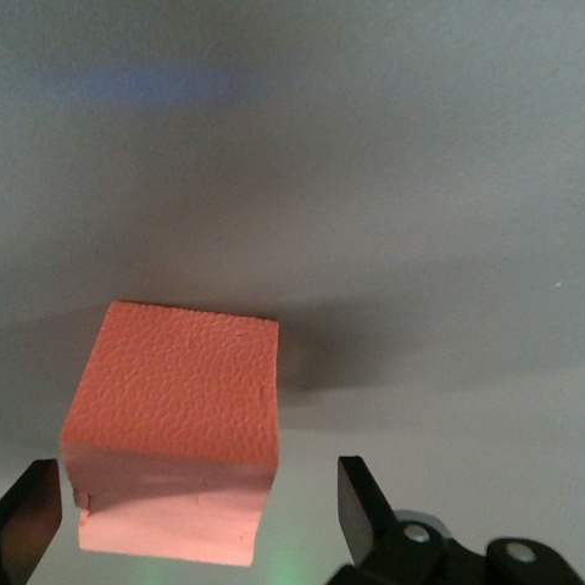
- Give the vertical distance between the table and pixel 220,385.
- It's 3.4cm up.
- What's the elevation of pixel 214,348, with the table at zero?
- Its height is 1.9cm.
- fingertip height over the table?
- The drop is 3.8cm.
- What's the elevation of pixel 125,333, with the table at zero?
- Its height is 1.7cm.
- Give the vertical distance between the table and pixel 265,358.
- Its height is 2.0cm.
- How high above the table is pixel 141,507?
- Its height is 5.9cm.
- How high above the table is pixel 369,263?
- It's 0.0cm up.
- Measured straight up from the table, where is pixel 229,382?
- It's 3.2cm up.
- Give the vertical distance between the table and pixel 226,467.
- It's 5.9cm up.
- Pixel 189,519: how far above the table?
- Its height is 6.0cm.
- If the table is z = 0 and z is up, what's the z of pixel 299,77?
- It's 0.0cm up.
